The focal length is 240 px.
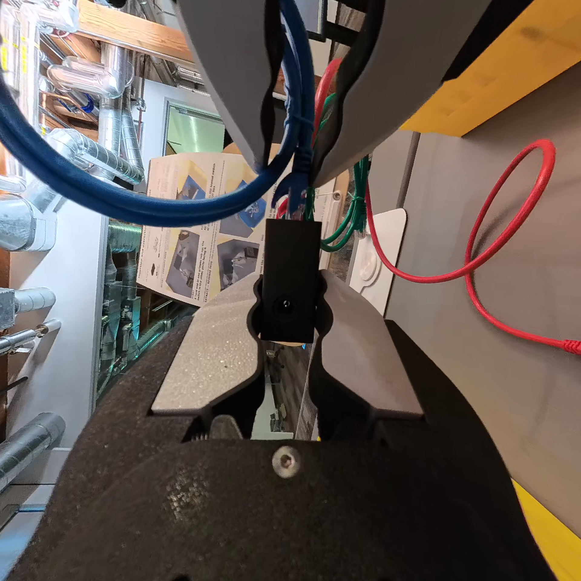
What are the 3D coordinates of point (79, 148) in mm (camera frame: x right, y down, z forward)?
(-1925, -1293, 2223)

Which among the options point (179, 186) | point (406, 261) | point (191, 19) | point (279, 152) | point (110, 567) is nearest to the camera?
point (110, 567)

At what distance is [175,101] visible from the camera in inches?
136.70

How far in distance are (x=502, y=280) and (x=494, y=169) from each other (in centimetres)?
13.4

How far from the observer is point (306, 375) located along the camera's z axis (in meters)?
3.224

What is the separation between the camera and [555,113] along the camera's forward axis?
0.234m

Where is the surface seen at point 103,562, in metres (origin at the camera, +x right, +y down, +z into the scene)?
(-0.029, 0.042, 0.037)

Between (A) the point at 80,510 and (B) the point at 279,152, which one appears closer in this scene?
(A) the point at 80,510

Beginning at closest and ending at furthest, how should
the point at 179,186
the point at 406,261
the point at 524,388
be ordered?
the point at 524,388 → the point at 406,261 → the point at 179,186

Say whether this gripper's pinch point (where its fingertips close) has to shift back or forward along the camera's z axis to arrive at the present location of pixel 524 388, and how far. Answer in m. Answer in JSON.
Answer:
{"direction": "forward", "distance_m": 0.080}

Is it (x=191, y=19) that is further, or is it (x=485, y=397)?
(x=485, y=397)

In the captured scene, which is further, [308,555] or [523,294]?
[523,294]

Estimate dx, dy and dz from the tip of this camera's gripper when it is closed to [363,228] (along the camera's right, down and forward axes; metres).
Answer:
(0.075, -0.055, 0.103)

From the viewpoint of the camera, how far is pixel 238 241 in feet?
1.448

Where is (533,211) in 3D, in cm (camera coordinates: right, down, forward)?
(23.8, -7.8, 23.9)

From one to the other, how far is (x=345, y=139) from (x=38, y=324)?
3520 millimetres

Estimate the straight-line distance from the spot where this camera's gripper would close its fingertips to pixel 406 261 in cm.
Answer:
34.0

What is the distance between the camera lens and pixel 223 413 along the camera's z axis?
6.5 centimetres

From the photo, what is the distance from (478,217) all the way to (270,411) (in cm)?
474.3

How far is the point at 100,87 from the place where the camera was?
2.415 meters

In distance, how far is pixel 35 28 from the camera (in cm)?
190.6

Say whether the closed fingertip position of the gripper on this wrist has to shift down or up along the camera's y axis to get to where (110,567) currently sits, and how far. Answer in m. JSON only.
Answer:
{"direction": "down", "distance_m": 0.051}

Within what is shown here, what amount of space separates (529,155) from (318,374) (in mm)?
340

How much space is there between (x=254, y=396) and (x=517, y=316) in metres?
0.286

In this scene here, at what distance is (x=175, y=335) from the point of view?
84 millimetres

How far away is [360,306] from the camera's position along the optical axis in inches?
3.96

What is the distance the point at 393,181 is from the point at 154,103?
170.86 inches
